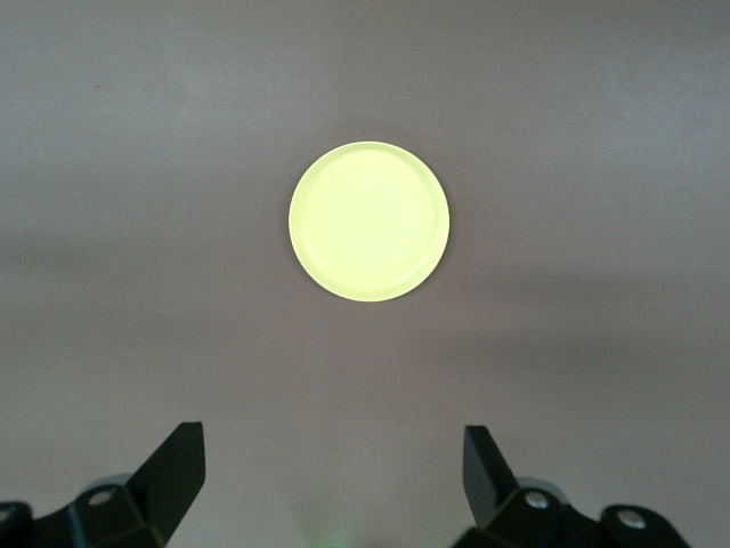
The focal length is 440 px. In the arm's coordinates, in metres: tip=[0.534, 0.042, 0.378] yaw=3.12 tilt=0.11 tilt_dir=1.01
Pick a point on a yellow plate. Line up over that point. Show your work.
Yellow plate: pixel (368, 211)
Going straight down, the gripper lands at: (373, 259)
Error right in the image ~ -0.005 m
Error up in the image ~ 0.056 m
Image right, in the arm's axes = (cos(yaw), sin(yaw)) = (cos(3.12), sin(3.12)) = (-1.000, 0.022)
Image up, in the arm's axes = (-sin(yaw), cos(yaw)) = (-0.022, -1.000)
Move = error right * image right + error up * image up = -0.005 * (-1.000, 0.022) + 0.056 * (-0.022, -1.000) = (0.004, -0.056) m
Goal = tip + move = (0.534, 0.042) + (0.004, -0.056) = (0.538, -0.014) m
Distance to move = sqrt(0.004**2 + (-0.056)**2) = 0.056 m
Lined up before the move (within 0.02 m)? 0.056 >= 0.02, so no
